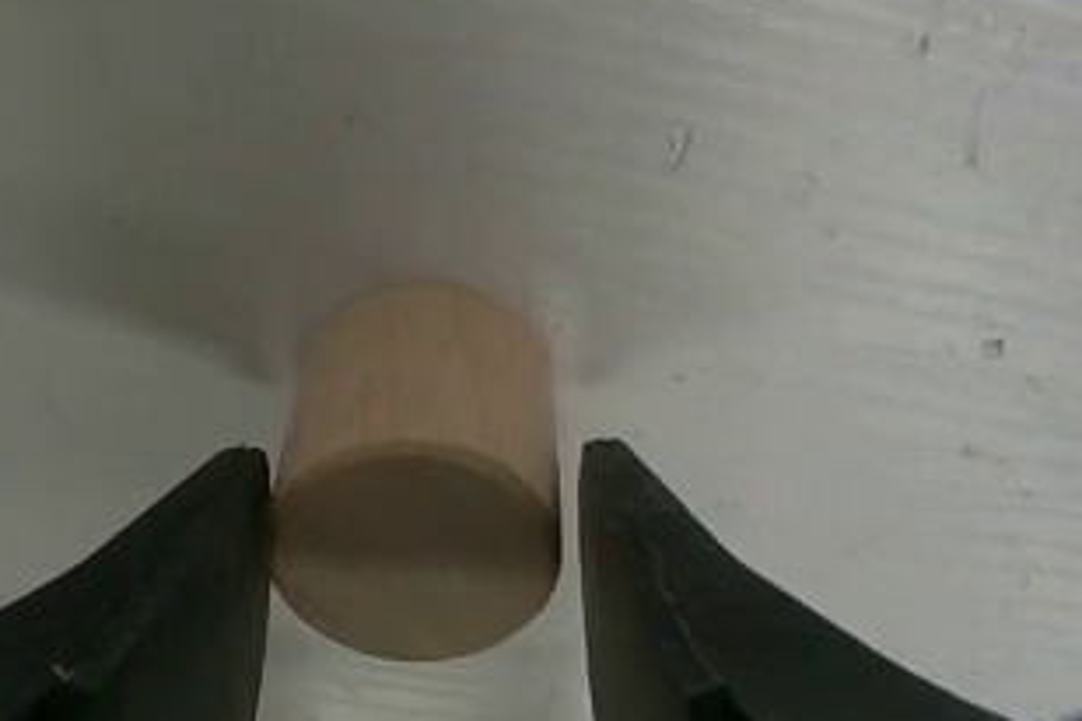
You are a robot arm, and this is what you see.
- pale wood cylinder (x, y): (421,512)
